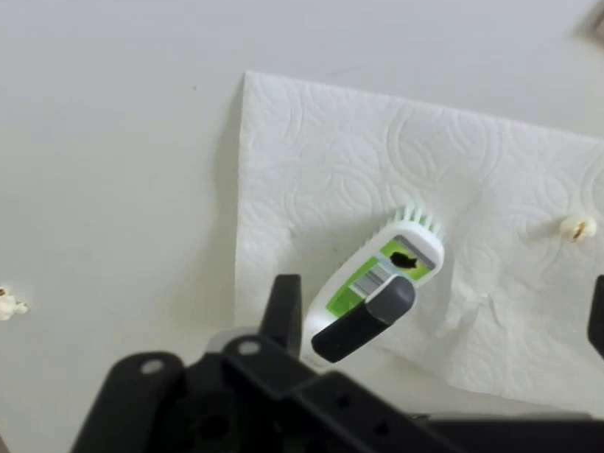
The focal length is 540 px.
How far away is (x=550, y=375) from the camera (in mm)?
348

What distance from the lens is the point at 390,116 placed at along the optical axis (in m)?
0.28

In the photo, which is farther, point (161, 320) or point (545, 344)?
point (161, 320)

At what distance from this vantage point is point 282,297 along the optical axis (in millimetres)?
140

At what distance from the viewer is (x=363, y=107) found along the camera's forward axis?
0.931ft

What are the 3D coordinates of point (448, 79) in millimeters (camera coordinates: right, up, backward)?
(73, 73, -266)

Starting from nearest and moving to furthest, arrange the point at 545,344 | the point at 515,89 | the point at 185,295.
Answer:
1. the point at 515,89
2. the point at 545,344
3. the point at 185,295

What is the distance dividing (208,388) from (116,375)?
0.059 feet

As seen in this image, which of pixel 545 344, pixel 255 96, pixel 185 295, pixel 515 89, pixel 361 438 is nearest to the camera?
pixel 361 438

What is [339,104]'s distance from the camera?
28.6 centimetres

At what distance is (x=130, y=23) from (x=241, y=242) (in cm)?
13.8

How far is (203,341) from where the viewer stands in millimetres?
413

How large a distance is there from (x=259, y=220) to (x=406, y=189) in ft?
0.30

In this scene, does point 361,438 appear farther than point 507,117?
No

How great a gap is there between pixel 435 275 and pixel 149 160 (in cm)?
18.7

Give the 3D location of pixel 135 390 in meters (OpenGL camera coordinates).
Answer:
(-0.031, -0.031, -0.102)

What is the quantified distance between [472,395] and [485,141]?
194mm

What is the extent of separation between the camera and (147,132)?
1.058ft

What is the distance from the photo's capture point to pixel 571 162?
10.75 inches

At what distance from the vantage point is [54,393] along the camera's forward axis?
49.6 cm

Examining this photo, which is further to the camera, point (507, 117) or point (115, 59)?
point (115, 59)

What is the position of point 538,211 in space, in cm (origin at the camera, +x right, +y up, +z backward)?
(13.1, 0.9, -29.1)

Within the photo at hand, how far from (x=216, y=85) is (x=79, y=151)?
105 millimetres
